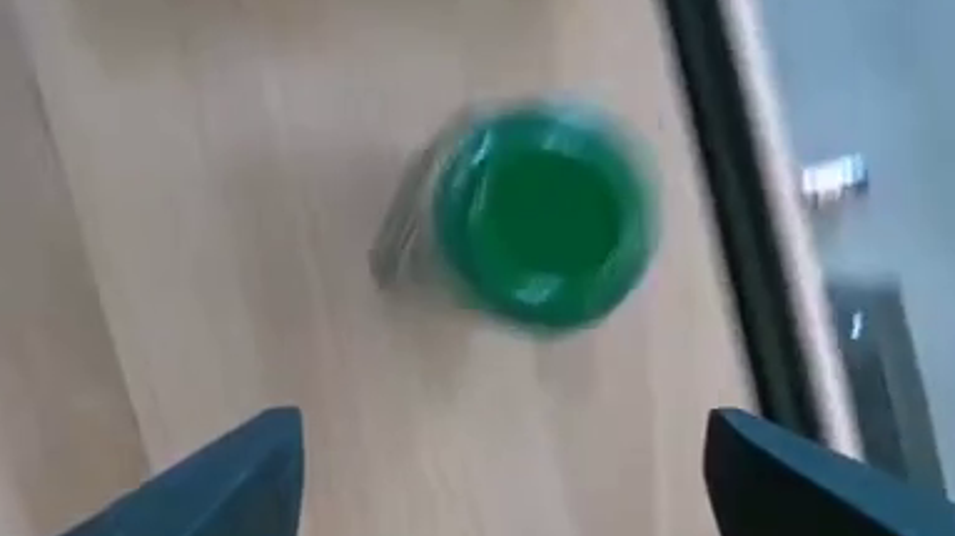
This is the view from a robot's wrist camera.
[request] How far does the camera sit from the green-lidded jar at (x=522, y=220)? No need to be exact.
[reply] 0.15 m
